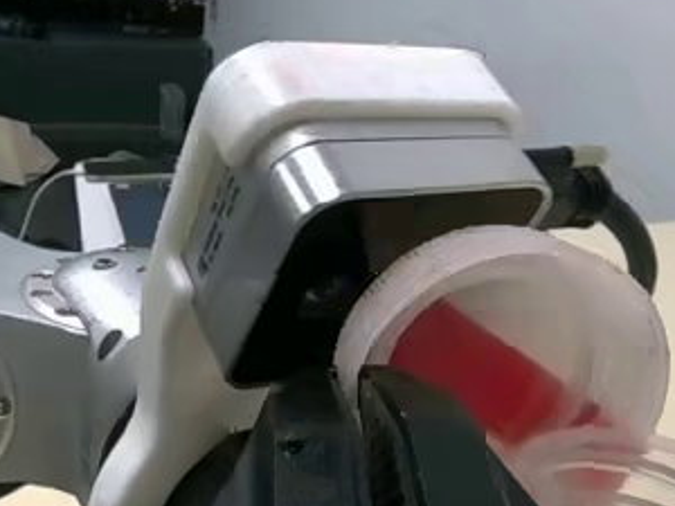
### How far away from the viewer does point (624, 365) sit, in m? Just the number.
0.119

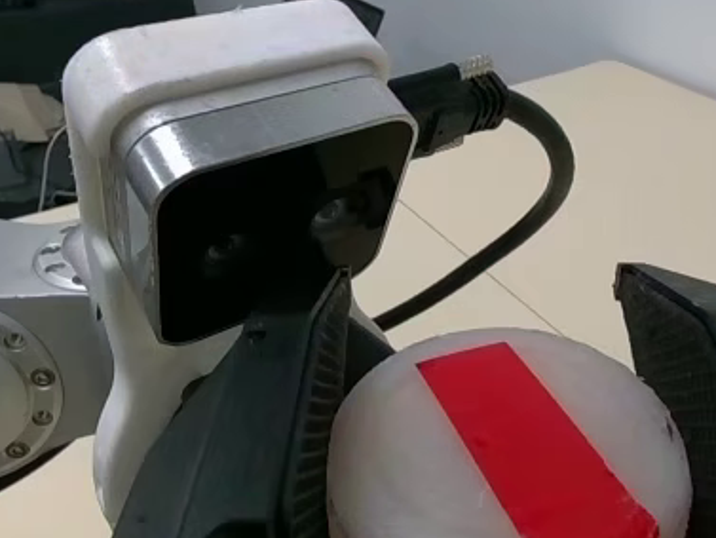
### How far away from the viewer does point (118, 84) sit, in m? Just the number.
0.104

